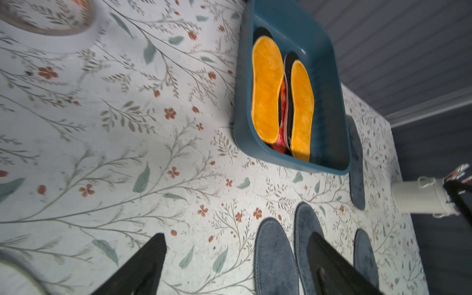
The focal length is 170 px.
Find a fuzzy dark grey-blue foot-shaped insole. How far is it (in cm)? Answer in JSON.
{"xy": [356, 174], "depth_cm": 43.5}
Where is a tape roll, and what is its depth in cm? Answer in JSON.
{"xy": [72, 40], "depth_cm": 18.4}
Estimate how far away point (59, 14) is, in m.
0.196
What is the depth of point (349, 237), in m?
0.366
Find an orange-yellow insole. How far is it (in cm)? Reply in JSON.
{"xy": [268, 64], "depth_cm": 31.3}
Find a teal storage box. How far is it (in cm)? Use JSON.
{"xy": [299, 35], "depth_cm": 42.0}
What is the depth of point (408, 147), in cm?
63.6
